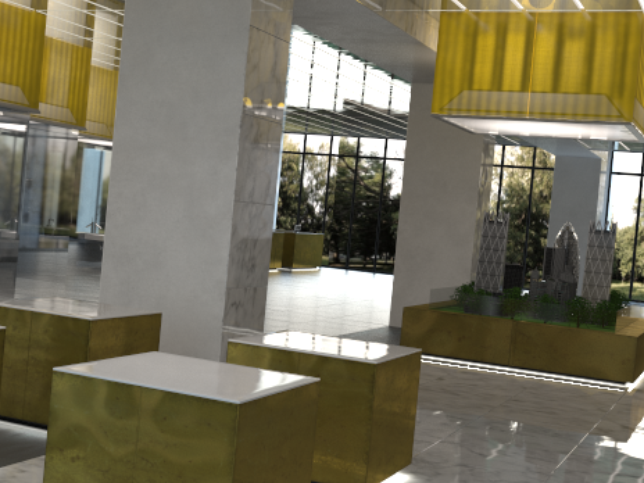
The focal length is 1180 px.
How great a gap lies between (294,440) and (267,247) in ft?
22.3

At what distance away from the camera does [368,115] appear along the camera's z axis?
42812 mm

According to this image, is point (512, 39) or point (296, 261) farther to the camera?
point (296, 261)

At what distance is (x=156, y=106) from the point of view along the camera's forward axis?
1391 centimetres

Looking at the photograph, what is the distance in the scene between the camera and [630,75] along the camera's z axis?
20.1 metres

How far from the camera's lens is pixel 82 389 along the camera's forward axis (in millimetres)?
7393

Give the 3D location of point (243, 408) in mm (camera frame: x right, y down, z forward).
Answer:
(-477, 992, 7143)

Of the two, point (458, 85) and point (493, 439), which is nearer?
point (493, 439)

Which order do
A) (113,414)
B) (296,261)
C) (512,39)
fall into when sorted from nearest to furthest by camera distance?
(113,414) → (512,39) → (296,261)

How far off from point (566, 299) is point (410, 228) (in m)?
4.96

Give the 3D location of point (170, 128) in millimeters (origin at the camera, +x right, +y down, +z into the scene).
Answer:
(-1761, -1323, 13849)

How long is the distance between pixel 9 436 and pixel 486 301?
12.2 meters

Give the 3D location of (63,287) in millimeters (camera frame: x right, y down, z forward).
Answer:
(-6088, 1127, 27675)

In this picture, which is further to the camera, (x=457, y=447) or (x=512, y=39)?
(x=512, y=39)

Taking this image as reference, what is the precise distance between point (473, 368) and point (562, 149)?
25.0 meters

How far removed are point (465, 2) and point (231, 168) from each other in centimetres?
772

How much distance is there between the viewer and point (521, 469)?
12.4 metres

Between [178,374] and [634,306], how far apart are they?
17.5 m

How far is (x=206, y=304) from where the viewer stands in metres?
13.7

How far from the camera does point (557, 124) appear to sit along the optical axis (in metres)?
21.1

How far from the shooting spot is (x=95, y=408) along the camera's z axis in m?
7.37

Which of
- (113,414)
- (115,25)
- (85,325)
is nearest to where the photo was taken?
(113,414)

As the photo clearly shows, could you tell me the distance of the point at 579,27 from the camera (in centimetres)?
2034
